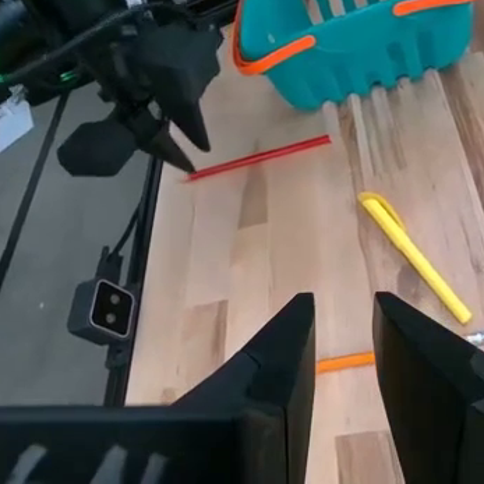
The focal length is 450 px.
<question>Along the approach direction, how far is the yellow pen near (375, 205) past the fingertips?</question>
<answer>Approx. 259 mm.</answer>
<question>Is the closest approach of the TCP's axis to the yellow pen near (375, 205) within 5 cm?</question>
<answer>No</answer>
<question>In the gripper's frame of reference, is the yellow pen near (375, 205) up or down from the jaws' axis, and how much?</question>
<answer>53 mm down.</answer>
